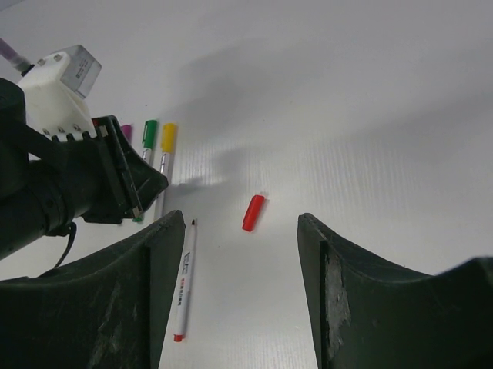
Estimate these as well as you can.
### If this image were mirrored left-to-right, would the red cap at (x=250, y=218) then be to the left or right of the yellow cap at (x=170, y=128)?
left

### In pixel coordinates, is x of the yellow cap at (x=170, y=128) minus x of the red cap at (x=250, y=218) positive or negative?
negative

